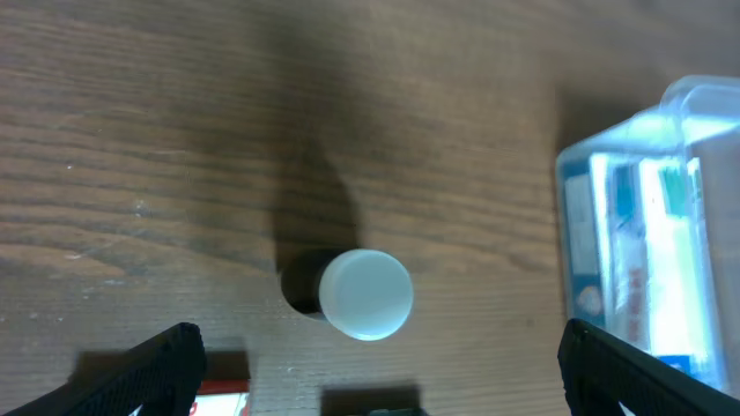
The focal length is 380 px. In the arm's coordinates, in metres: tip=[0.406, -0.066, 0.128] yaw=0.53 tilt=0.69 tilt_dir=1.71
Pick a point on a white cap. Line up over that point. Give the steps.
White cap: at (365, 289)
Going straight down, the gripper lands at: (344, 326)
Gap right in the image ≈ 0.007 m
Gap up in the image ≈ 0.011 m
Image right, in the arm's axes = (cos(yaw), sin(yaw)) = (cos(0.53), sin(0.53)) = (0.863, 0.506)
Image up, in the arm's axes = (-sin(yaw), cos(yaw)) = (-0.506, 0.863)
Move = gap right · image right + gap up · image up = 0.007 · (0.863, 0.506) + 0.011 · (-0.506, 0.863) = (0.000, 0.013) m
Goal = tip + move = (0.406, -0.066) + (0.000, 0.013) = (0.406, -0.053) m
Length of the move = √(0.000² + 0.013²) = 0.013 m
Lined up to begin with (within 0.02 m)? 0.013 < 0.02, so yes
